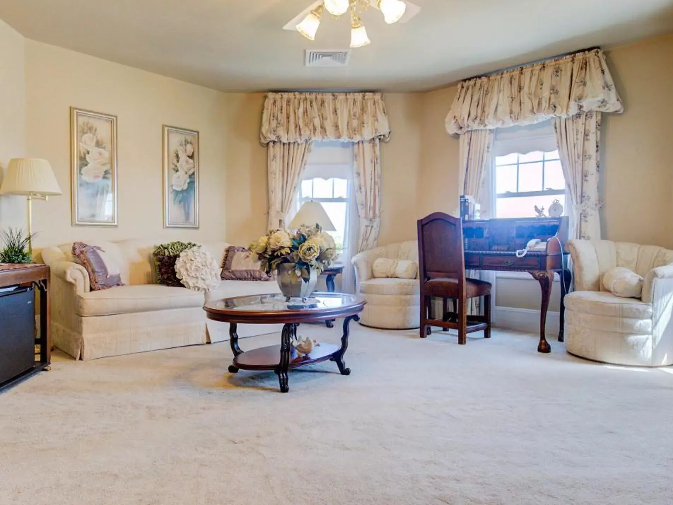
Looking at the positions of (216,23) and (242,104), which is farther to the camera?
(242,104)

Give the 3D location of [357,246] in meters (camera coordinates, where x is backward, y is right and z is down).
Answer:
(-6.01, 0.22, -0.07)

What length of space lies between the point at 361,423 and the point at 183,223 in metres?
3.69

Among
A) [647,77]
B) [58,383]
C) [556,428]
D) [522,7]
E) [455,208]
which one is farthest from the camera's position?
[455,208]

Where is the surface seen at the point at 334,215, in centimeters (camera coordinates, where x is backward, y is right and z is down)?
(-612, -5, -45)

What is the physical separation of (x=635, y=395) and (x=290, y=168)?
4.02 m

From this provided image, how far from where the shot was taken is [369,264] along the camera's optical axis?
18.3 feet

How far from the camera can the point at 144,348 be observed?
3.82 meters

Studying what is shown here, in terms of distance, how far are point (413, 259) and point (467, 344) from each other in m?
1.42

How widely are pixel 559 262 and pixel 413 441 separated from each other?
2.79m

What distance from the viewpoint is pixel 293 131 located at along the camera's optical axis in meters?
5.76

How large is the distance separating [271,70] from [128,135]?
1.62 metres

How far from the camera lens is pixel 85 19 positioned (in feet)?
12.3

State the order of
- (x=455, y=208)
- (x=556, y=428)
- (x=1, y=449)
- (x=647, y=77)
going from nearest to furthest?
(x=1, y=449) → (x=556, y=428) → (x=647, y=77) → (x=455, y=208)

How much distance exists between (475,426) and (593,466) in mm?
526

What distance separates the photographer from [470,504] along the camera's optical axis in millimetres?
1704

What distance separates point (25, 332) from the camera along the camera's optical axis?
3035 mm

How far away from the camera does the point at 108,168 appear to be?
4.70 m

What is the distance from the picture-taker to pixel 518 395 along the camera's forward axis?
2968 mm

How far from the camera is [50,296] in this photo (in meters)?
3.96

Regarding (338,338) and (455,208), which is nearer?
(338,338)

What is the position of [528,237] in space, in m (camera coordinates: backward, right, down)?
(-4.87, 1.78, -0.14)

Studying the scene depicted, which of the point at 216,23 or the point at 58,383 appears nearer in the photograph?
the point at 58,383
